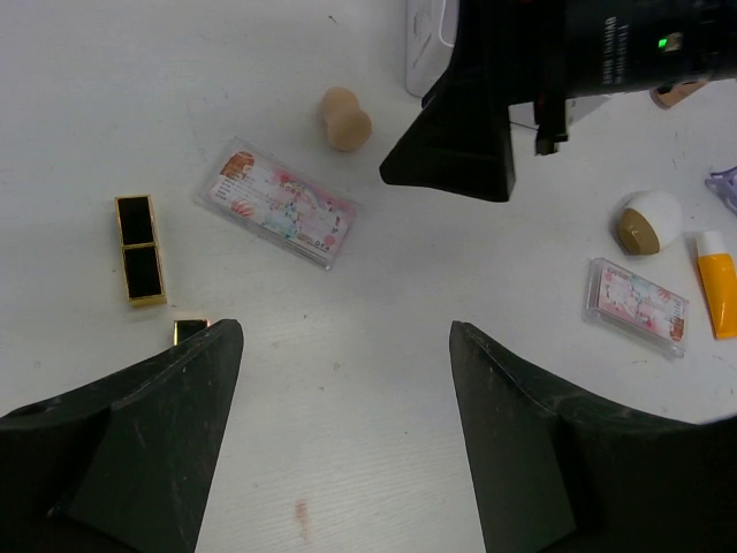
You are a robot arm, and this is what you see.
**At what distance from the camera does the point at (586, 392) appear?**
3.5 inches

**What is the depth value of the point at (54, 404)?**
3.1 inches

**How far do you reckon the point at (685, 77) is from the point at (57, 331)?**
14.9 inches

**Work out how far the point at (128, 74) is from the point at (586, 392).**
15.7 inches

